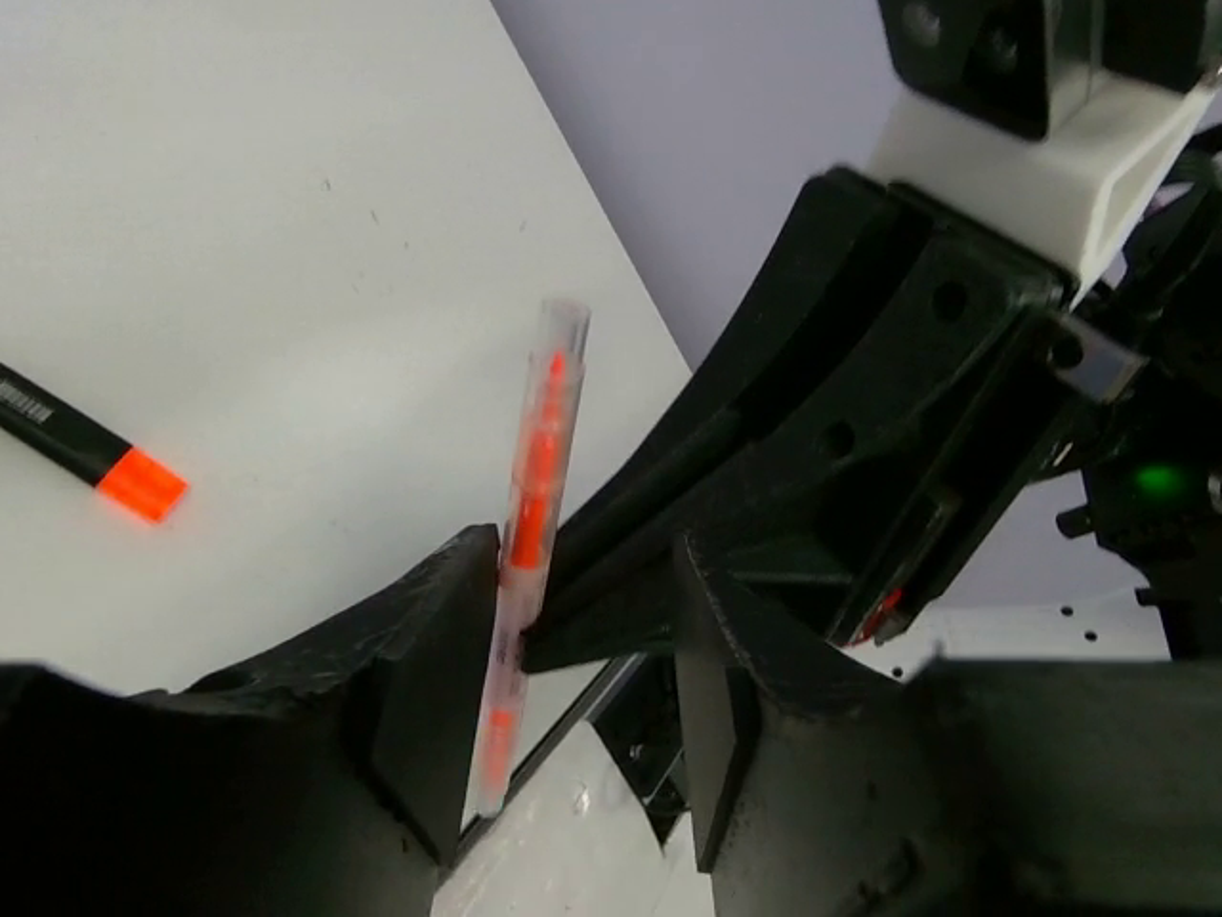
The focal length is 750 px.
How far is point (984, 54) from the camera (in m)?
0.136
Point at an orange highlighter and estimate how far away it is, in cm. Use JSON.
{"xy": [531, 526], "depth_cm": 14.2}
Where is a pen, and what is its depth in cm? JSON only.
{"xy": [44, 421], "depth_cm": 34.6}
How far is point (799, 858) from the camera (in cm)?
5.8
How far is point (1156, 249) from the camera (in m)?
0.181
